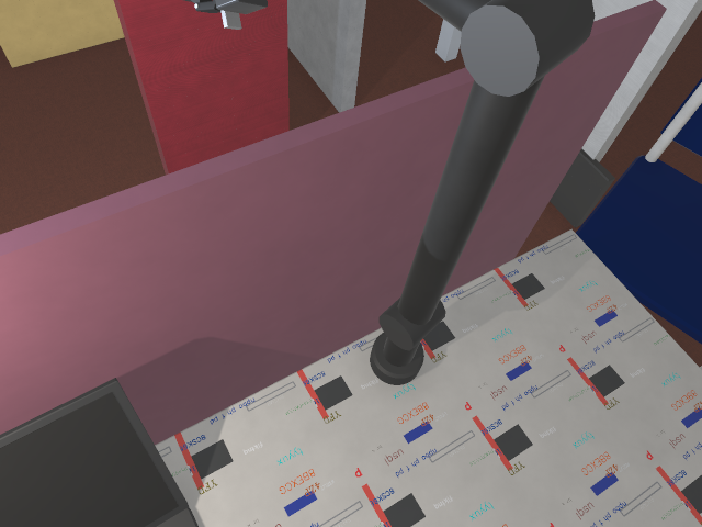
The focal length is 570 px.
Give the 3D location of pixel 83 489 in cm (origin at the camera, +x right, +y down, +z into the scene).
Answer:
(-28.0, 23.7, 59.4)

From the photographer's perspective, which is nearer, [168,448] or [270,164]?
[270,164]

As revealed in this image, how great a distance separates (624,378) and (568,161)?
0.339 m

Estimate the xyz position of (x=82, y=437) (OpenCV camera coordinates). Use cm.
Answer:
(-27.2, 17.6, 57.3)

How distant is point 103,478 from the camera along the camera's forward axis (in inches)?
23.66

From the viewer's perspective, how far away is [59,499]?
0.584 metres

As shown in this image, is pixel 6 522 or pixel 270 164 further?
pixel 6 522

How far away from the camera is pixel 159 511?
65.1cm

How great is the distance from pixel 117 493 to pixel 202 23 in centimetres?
115.6

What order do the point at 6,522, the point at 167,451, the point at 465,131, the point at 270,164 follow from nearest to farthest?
the point at 465,131
the point at 270,164
the point at 6,522
the point at 167,451

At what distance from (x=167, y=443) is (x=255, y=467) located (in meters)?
0.116

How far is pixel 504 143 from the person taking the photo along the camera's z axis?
1.316 ft

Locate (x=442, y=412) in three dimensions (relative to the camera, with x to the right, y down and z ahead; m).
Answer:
(0.125, 0.202, 0.769)

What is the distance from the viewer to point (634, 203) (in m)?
1.384

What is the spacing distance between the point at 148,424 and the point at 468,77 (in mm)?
644

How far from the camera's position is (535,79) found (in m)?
0.332

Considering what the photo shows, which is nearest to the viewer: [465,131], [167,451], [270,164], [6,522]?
[465,131]

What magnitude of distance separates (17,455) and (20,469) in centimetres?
1.7

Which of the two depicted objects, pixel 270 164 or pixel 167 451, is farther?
pixel 167 451

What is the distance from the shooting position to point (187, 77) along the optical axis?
1498 millimetres

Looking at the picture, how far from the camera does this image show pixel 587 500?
0.724 meters

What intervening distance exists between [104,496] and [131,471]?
3.7 centimetres

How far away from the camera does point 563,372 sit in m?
0.814
